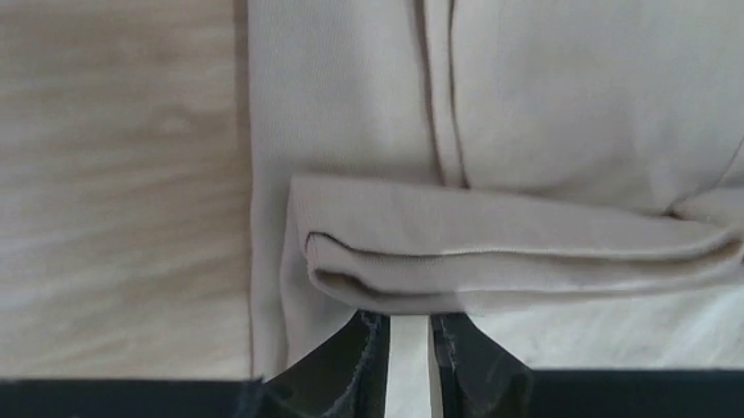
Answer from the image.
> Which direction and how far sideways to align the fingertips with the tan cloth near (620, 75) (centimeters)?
Close to 6.7 cm to the right.
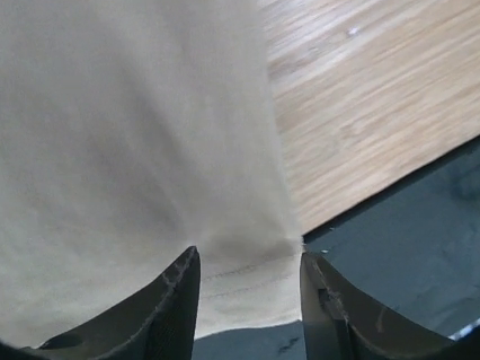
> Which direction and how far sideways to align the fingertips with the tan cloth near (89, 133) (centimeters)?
Close to 4.7 cm to the left.
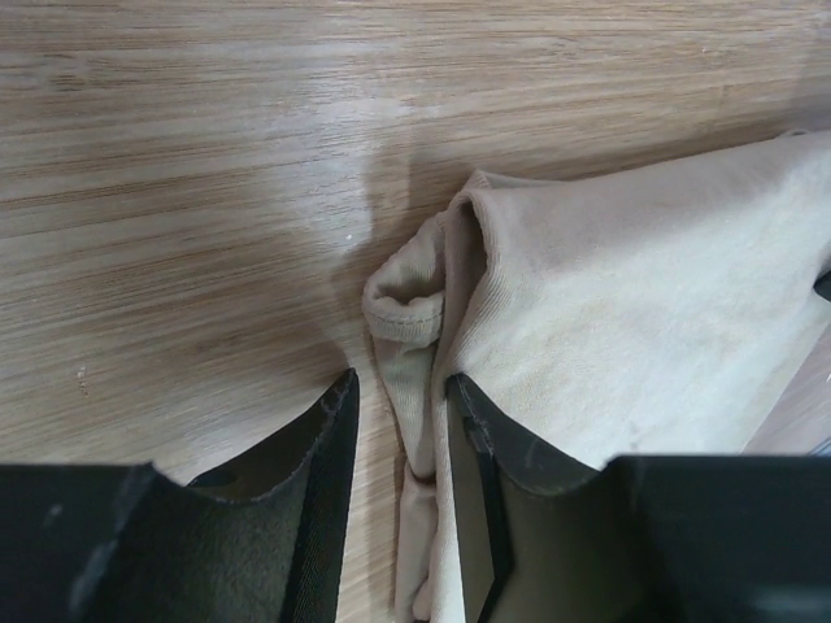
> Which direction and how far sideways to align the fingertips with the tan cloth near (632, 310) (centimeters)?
Close to 7.7 cm to the right.
